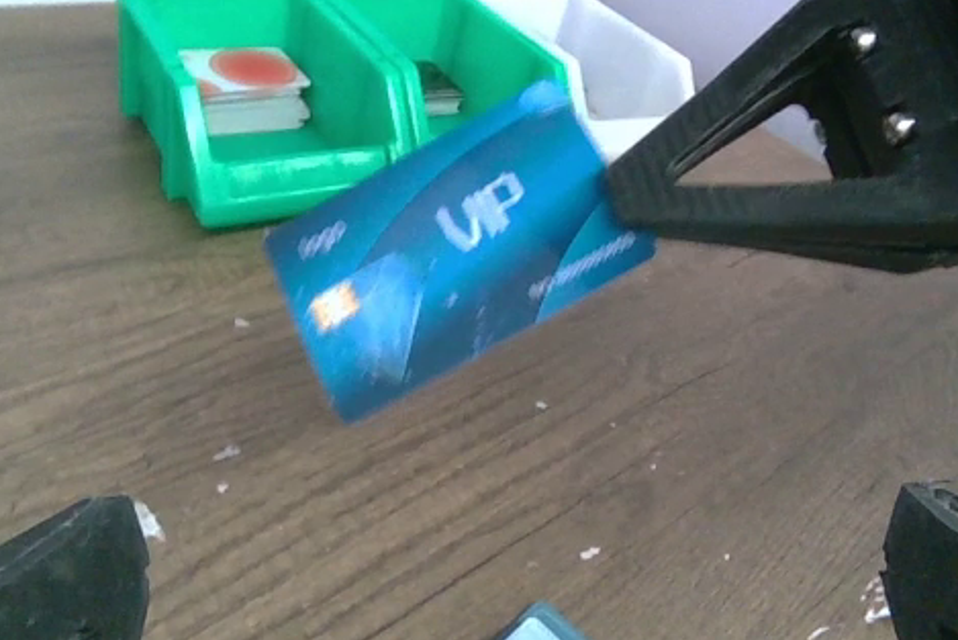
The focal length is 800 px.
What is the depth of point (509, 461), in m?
0.346
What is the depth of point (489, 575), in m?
0.298
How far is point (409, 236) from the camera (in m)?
0.190
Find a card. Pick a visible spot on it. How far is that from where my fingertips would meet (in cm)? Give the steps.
Where the fingertips would meet: at (515, 542), depth ≈ 9.5 cm
Card: at (483, 234), depth ≈ 18.8 cm
Ahead = object depth - fingertip depth = 18.8 - 9.5 = 9.3 cm
Right of the fingertips ≈ -0.7 cm
Down from the fingertips ≈ -3.8 cm
Straight-line distance = √(ahead² + right² + down²) = √(9.3² + (-0.7)² + (-3.8)²) = 10.1 cm
